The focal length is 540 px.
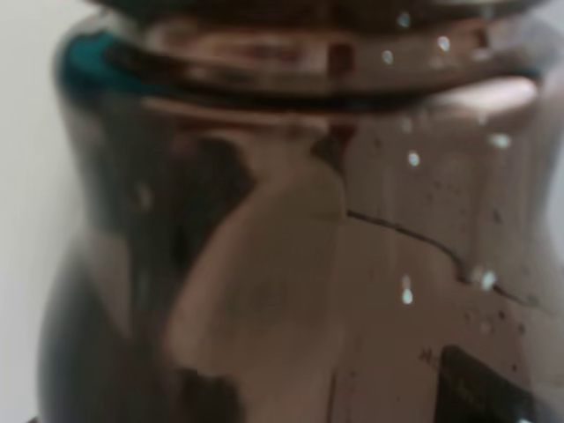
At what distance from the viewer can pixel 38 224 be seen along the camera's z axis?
0.210 metres

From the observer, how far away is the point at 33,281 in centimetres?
21.2

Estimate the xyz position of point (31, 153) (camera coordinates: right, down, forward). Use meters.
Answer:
(-0.093, -0.022, 0.200)

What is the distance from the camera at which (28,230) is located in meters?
0.207

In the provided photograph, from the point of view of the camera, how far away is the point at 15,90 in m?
0.186

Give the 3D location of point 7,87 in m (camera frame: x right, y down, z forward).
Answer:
(-0.093, -0.042, 0.183)

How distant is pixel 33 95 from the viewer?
0.193m

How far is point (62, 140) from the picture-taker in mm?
212

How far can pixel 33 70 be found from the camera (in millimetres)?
192

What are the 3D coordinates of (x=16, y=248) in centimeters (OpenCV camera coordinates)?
(-10.1, 1.3, 20.4)

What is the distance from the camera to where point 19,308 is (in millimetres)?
210

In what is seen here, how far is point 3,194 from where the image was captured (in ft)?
0.637
